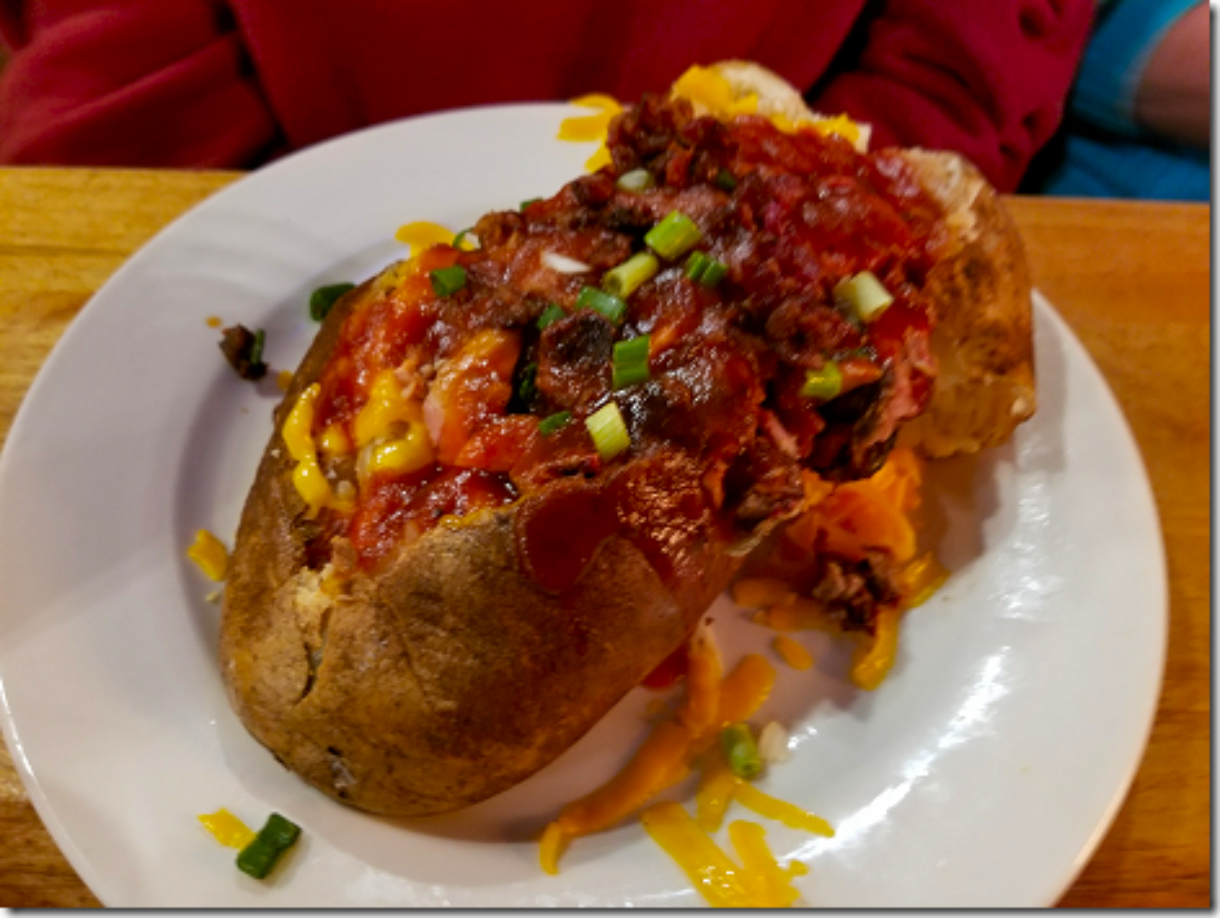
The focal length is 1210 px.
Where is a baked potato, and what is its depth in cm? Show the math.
Location: (593, 438)
Edge pixels: (236, 709), (949, 159)
Apparent span = sqrt((949 - 236)^2 + (709 - 159)^2) = 900 px
Real span: about 15.0 cm
Distance from the camera = focal length * real span / apparent span = 1210 * 15.0 / 900 = 20.2 cm
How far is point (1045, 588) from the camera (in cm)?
23.1
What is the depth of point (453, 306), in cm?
21.3
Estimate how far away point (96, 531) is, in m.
0.226
